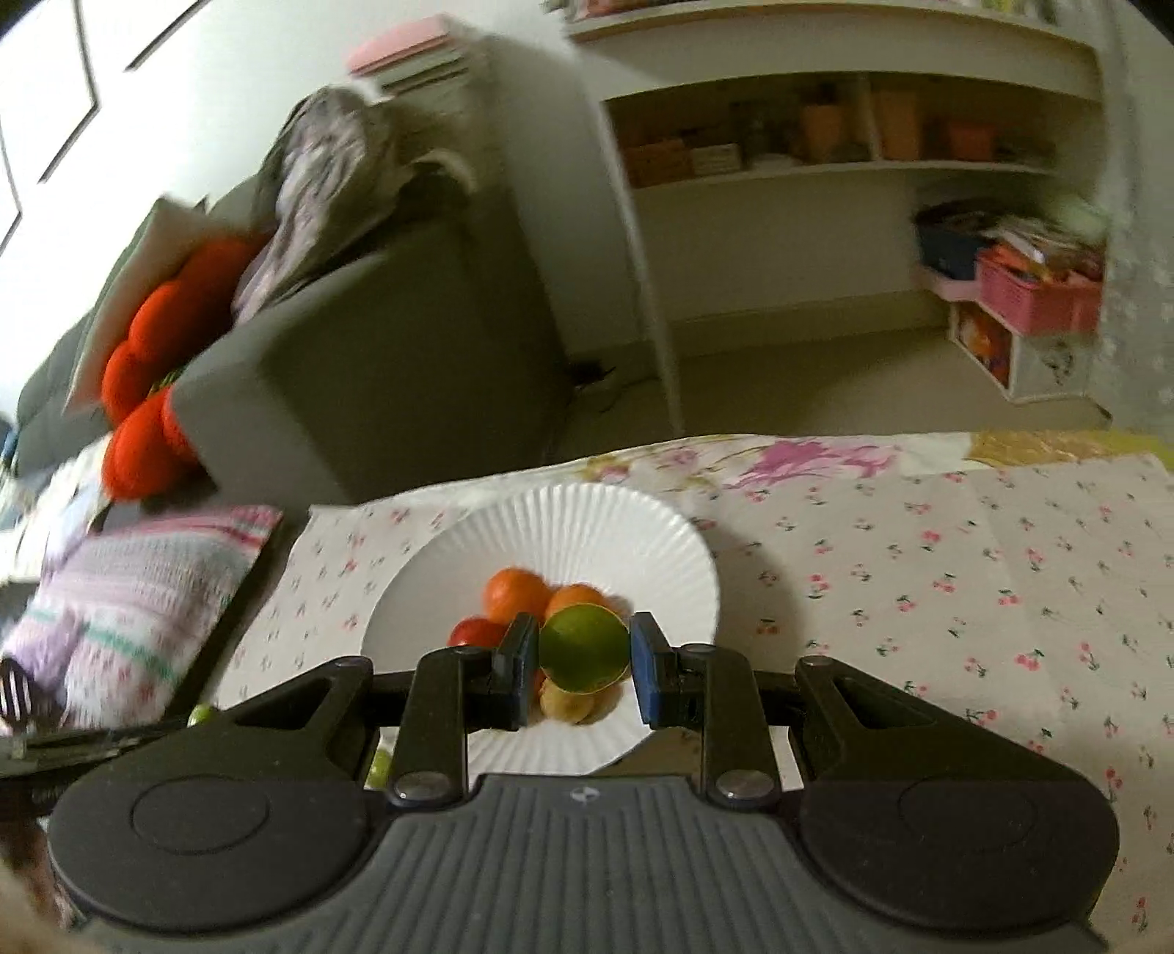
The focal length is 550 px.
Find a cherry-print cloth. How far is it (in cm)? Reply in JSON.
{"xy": [1012, 597], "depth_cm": 24.7}
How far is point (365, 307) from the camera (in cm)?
52.6
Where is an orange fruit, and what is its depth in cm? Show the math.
Position in the image: (515, 591)
Edges: (484, 588), (545, 606)
Apparent size = sqrt((545 - 484)^2 + (606 - 588)^2) = 64 px
True size: about 3.8 cm
Depth = focal length * true size / apparent size = 550 * 3.8 / 64 = 32.7 cm
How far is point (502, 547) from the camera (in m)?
0.365
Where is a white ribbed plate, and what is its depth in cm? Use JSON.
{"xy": [609, 538], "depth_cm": 34.4}
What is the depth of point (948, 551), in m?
0.290
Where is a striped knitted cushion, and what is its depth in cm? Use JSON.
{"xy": [148, 591], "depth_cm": 39.4}
